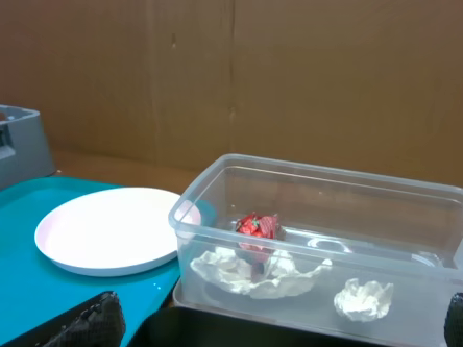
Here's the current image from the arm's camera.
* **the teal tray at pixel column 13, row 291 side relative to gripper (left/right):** left
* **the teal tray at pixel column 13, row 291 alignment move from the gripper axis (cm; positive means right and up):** -27, -16
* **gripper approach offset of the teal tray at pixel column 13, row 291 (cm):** 18
